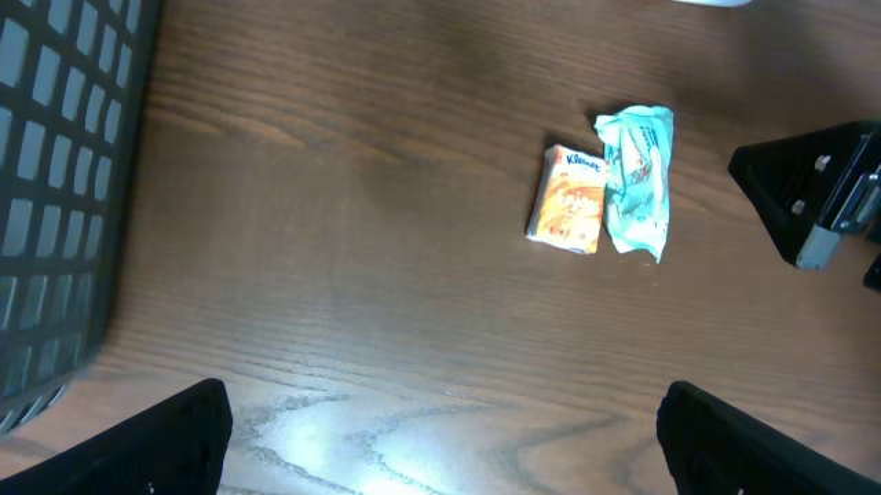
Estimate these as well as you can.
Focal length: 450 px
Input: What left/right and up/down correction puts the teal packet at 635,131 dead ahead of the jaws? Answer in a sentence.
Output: You'd go 5.7 inches right and 0.1 inches up.
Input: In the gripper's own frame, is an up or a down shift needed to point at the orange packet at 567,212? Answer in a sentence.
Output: Go down.
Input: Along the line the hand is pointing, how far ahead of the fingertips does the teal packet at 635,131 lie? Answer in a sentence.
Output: The teal packet at 635,131 is 10.7 inches ahead.
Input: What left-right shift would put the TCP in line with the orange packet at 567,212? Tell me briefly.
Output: Roughly 3.6 inches right.
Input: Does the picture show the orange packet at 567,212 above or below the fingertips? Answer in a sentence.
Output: The orange packet at 567,212 appears above the fingertips in the picture.
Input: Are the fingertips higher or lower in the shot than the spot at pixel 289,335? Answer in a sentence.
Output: The fingertips are lower in the shot.
